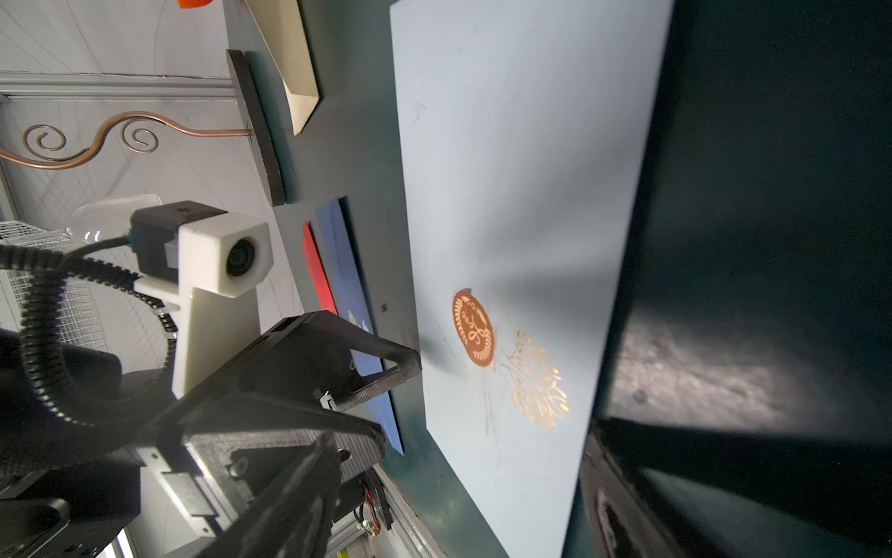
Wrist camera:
you're the gripper. is the round orange seal less than 70mm from your fingertips? Write 1 for yes and 0 for no.
1
